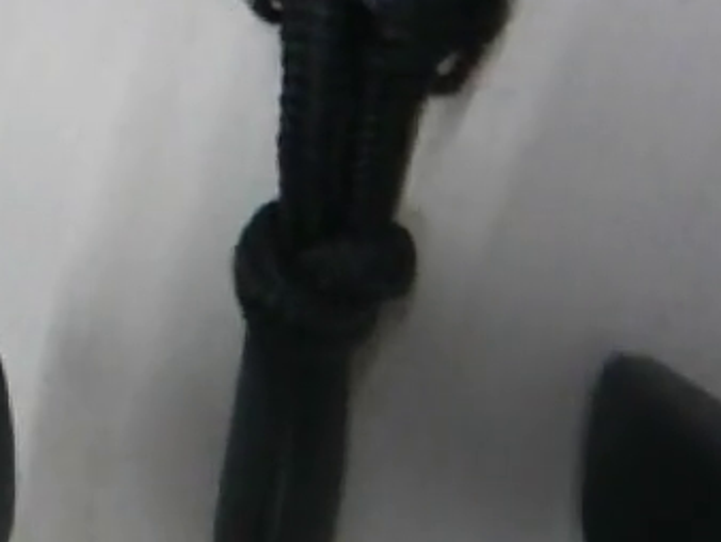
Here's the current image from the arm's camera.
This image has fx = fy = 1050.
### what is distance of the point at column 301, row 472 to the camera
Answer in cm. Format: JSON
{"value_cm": 13.3}

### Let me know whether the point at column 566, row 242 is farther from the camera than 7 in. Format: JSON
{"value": false}

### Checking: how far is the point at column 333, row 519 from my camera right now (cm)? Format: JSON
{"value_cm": 14.0}

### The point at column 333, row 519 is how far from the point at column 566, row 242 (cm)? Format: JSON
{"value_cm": 4.7}

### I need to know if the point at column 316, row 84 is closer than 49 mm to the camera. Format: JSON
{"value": false}

